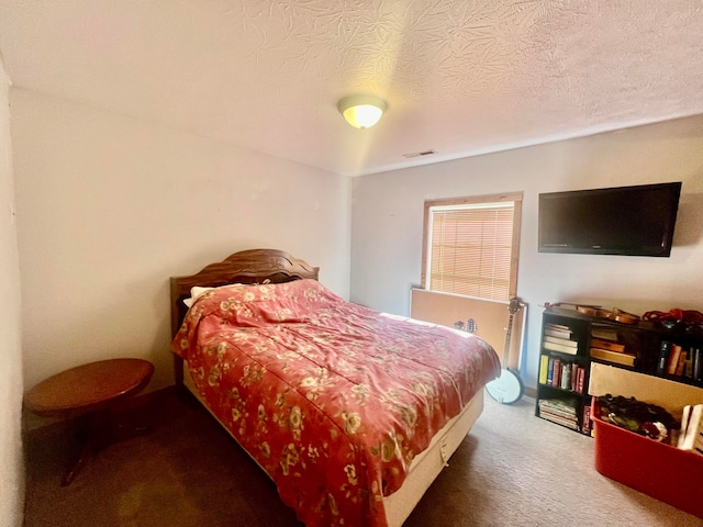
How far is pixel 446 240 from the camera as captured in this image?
332 cm

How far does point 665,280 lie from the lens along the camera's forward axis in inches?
83.0

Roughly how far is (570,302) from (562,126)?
4.70 feet

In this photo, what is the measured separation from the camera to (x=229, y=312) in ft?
7.31

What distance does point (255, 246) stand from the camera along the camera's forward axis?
312 centimetres

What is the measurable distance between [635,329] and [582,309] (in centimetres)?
33

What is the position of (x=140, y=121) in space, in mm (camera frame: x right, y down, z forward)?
(-1656, -1114, 2283)

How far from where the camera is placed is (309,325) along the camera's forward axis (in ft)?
7.86

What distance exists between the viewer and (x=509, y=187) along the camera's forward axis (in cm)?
280

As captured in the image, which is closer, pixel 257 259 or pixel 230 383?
pixel 230 383

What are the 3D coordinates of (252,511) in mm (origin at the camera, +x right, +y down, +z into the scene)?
(-514, 1282, 1509)

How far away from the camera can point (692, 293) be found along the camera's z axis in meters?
2.02

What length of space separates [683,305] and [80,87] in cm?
426

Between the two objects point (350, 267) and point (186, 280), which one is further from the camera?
point (350, 267)

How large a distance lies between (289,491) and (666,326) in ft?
8.20

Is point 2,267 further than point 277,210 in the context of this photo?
No

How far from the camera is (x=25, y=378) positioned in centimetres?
193

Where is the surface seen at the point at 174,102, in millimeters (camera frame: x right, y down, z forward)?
(-1203, -1091, 1977)

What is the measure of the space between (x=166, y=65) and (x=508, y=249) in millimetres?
2991

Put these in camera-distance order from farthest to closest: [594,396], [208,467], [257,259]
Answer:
[257,259] > [594,396] > [208,467]

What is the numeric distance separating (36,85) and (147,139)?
624mm

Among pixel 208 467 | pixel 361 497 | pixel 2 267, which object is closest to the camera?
pixel 361 497

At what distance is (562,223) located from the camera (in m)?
2.40
